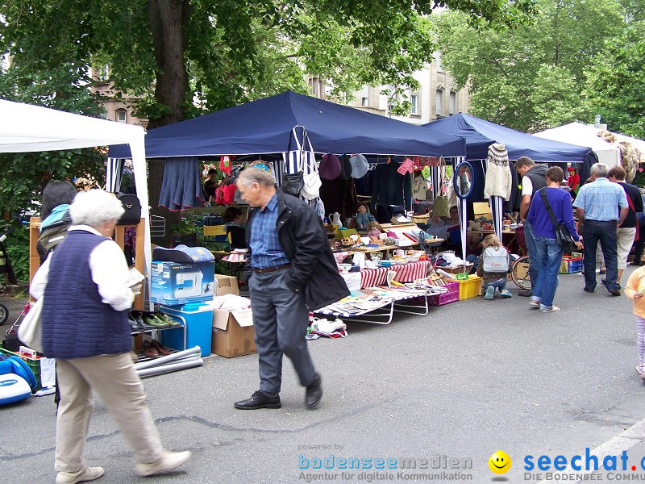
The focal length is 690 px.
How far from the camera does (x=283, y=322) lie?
16.3ft

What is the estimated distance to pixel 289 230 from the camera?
16.3 ft

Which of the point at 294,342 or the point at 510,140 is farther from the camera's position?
the point at 510,140

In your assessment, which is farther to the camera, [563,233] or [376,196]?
[376,196]

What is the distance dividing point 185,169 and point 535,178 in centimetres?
508

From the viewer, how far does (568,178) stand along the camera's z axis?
1501cm

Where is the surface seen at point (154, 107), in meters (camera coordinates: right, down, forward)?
(-2.81, -2.24, 11.44)

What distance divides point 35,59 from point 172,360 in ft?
25.3

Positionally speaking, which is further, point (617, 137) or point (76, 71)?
point (617, 137)

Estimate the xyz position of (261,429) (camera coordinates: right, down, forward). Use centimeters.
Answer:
(-43, 132, 482)

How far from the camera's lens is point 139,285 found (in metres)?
6.37

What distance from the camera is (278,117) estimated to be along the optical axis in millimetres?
9063

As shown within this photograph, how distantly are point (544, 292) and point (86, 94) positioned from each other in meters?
7.92

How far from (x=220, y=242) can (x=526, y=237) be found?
210 inches

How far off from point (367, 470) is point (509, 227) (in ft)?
31.2

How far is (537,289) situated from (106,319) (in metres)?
6.89

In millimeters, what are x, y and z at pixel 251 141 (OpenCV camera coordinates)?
(-874, -1242, 8488)

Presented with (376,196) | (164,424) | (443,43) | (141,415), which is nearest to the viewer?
(141,415)

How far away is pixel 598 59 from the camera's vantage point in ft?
80.2

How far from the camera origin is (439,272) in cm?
1028

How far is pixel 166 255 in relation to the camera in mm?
7060

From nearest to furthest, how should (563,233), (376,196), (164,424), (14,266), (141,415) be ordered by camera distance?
1. (141,415)
2. (164,424)
3. (563,233)
4. (14,266)
5. (376,196)

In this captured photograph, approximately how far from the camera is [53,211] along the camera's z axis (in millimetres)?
5047
